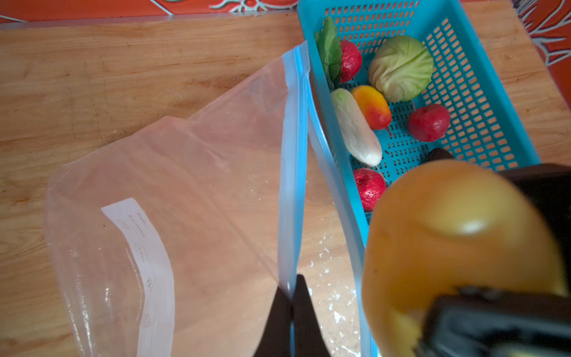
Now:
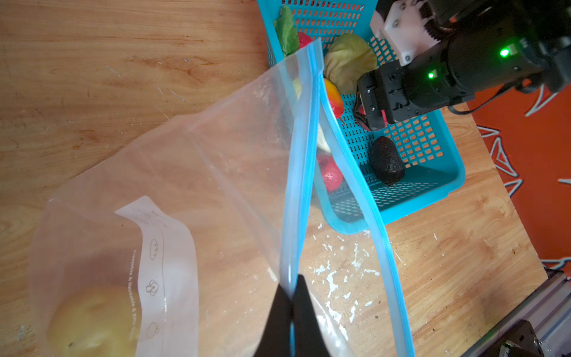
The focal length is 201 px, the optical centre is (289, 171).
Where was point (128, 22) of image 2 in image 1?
[189, 49]
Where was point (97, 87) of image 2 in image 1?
[165, 108]
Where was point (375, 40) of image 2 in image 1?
[432, 38]
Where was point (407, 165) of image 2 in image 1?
hidden
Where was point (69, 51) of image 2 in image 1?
[146, 80]
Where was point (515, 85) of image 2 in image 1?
moved
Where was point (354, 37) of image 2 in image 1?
[405, 39]
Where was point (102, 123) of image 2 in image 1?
[167, 139]
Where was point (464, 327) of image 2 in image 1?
out of view
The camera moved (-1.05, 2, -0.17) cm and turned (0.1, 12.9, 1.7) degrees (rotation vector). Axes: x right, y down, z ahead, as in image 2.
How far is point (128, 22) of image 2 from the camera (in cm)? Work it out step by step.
In image 1: (189, 49)
Lens distortion: small, but non-square pixels can throw off triangulation
Depth by eye ≈ 32.0 cm
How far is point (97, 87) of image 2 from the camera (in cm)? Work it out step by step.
In image 1: (165, 108)
Lens distortion: small
Without the rotation = (165, 108) rotated by (-0.1, -12.9, -1.7) degrees = (89, 101)
Disparity in y = 101 − 87 = 14 px
Pixels from centre = 101 − 171 = -70 px
Depth = (focal length × move down − pixels from centre × move ahead) ÷ disparity = (201 × 2 − (-70) × (-0.17)) ÷ 14 = (402 − 11.9) ÷ 14 = 390.1 ÷ 14 = 27.9 cm
